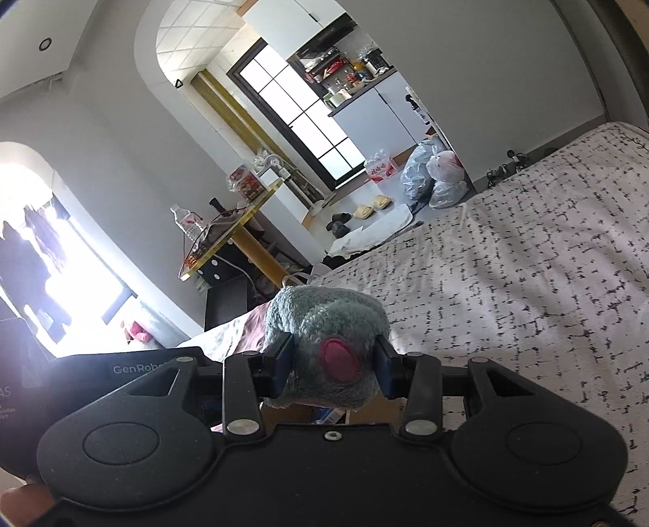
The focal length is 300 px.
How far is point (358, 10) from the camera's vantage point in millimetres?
1006

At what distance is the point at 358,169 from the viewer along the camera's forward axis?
329.5cm

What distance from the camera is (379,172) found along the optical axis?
8.355 ft

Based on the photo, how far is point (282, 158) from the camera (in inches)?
130.85

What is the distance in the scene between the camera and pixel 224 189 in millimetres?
1757

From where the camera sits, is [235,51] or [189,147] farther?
[235,51]

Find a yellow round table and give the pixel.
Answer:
(239, 227)

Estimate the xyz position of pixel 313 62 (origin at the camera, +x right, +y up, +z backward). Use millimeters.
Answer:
(-201, 2059, -2536)

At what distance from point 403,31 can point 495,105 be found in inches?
21.73

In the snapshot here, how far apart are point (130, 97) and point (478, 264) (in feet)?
6.851

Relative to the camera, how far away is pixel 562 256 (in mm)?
316

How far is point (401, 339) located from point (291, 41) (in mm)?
2838

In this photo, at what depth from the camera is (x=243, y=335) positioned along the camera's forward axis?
876mm

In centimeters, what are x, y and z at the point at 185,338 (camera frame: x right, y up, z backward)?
(-108.7, -52.2, -199.1)

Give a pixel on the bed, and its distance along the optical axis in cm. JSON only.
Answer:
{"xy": [527, 264], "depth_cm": 35.6}

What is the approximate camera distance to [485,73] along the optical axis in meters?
1.060

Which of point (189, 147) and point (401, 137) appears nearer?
point (189, 147)

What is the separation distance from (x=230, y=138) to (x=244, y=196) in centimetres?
233.9

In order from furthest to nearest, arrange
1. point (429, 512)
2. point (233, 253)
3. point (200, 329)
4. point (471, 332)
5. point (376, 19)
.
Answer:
point (200, 329)
point (233, 253)
point (376, 19)
point (471, 332)
point (429, 512)
